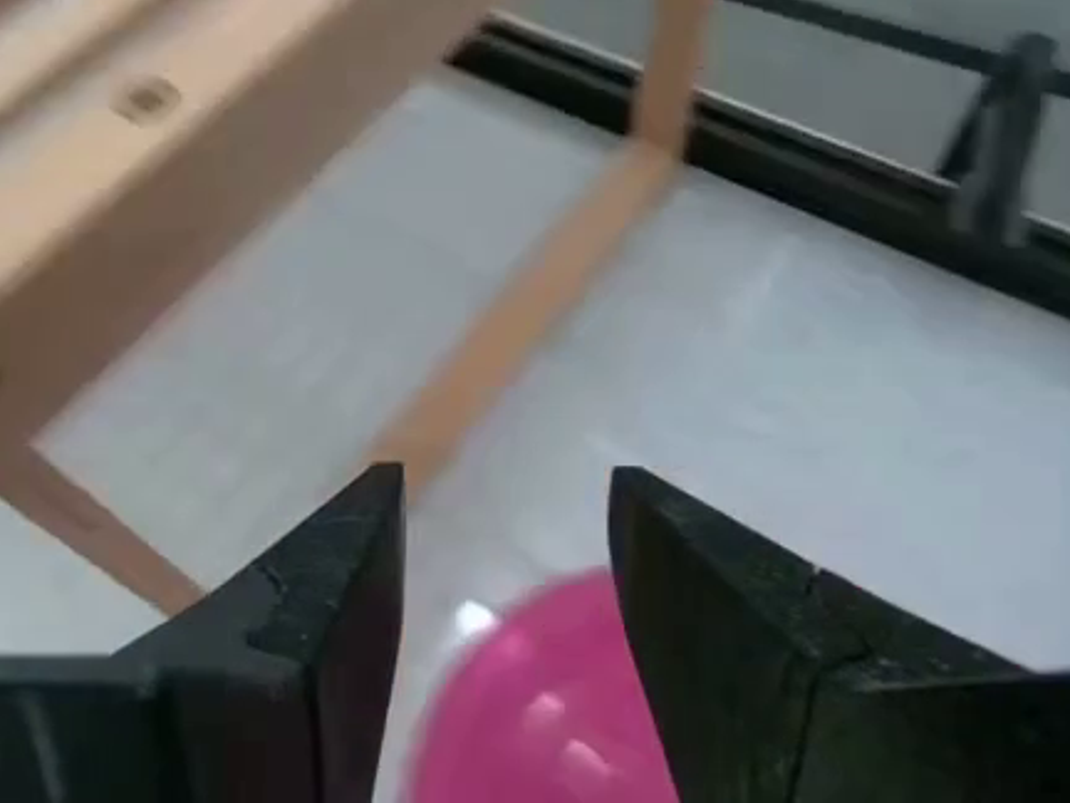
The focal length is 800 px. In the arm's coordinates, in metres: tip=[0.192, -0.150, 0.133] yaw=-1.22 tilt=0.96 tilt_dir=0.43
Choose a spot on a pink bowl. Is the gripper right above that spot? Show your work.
Pink bowl: at (538, 732)
Spot straight below the gripper: (530, 710)
Error right in the image ≈ 0.001 m
Error up in the image ≈ -0.005 m
Image right, in the arm's axes = (cos(yaw), sin(yaw)) = (cos(-1.22), sin(-1.22)) = (0.344, -0.939)
Image up, in the arm's axes = (-sin(yaw), cos(yaw)) = (0.939, 0.344)
Move = error right × image right + error up × image up = 0.001 × (0.344, -0.939) + (-0.005) × (0.939, 0.344) = (-0.004, -0.003) m
Target = tip + move = (0.192, -0.150) + (-0.004, -0.003) = (0.188, -0.153) m
Length of the move = √((-0.004)² + (-0.003)²) = 0.005 m
Lined up (within 0.02 m)? 0.005 < 0.02, so yes
